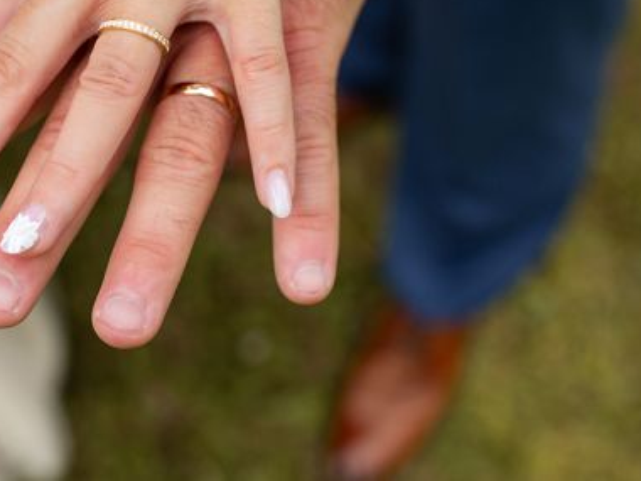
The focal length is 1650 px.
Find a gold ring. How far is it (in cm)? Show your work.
Location: (137, 31)
Edges: (103, 21), (171, 43)
Size in pixels = sqrt((171 - 103)**2 + (43 - 21)**2) = 71 px
True size ~ 1.8 cm
Distance from the camera = focal length * true size / size in pixels = 1650 * 1.8 / 71 = 41.8 cm
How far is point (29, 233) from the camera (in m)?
0.41
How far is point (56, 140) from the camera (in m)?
0.42
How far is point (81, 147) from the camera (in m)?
0.41
